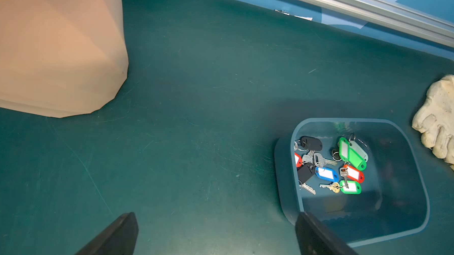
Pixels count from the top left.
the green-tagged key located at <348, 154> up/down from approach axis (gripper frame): down by 12 cm
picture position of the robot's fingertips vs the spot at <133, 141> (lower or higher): lower
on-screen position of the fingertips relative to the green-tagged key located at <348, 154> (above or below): below
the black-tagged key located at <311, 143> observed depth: 31 cm
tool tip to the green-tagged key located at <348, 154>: 33 cm
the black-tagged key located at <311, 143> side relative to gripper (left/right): right
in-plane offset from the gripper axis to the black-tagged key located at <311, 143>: right by 17 cm, down by 10 cm
